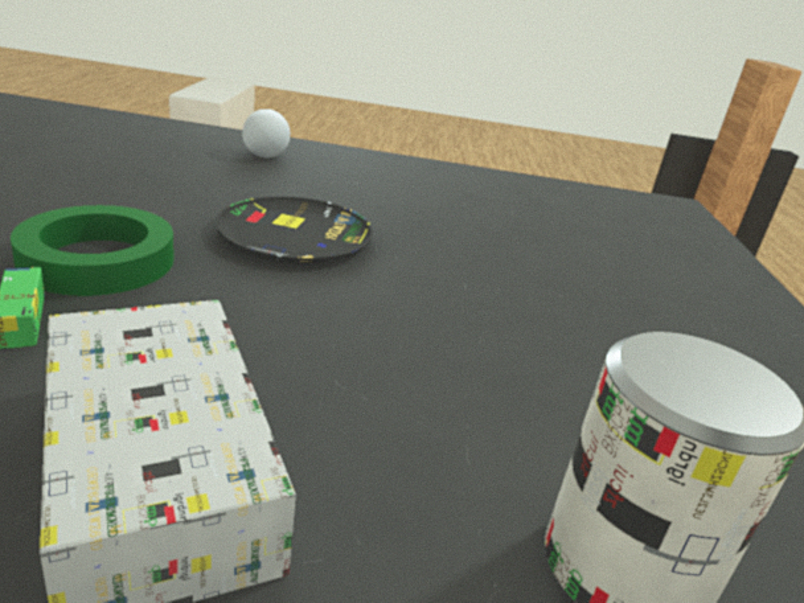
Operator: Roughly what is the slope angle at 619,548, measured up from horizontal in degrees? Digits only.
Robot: 90
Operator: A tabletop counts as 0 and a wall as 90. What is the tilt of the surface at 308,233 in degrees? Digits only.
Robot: 0
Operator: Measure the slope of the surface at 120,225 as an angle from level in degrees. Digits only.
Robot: 90
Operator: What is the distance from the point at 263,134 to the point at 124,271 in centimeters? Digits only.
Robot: 33.8
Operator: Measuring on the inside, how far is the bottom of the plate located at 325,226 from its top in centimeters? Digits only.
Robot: 0.9
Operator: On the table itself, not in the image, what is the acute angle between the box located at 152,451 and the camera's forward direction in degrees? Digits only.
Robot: 29
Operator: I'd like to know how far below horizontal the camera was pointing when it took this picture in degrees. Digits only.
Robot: 29
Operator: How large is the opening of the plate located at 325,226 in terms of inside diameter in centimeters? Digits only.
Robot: 13.6
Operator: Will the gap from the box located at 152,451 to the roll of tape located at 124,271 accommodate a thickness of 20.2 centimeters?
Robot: no
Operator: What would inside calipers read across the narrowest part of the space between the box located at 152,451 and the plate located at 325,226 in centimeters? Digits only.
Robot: 14.3
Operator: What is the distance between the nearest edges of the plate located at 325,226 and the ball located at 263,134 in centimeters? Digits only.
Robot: 14.0
